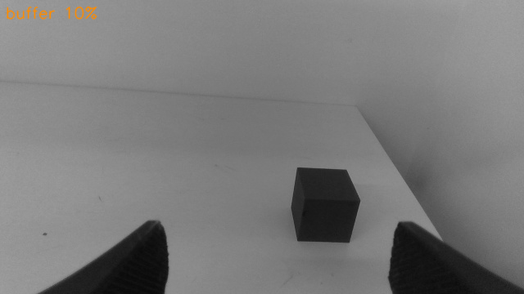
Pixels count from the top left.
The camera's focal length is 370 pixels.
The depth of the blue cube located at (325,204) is 32.1 centimetres.
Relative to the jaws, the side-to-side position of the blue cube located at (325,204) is 4.9 centimetres to the right.
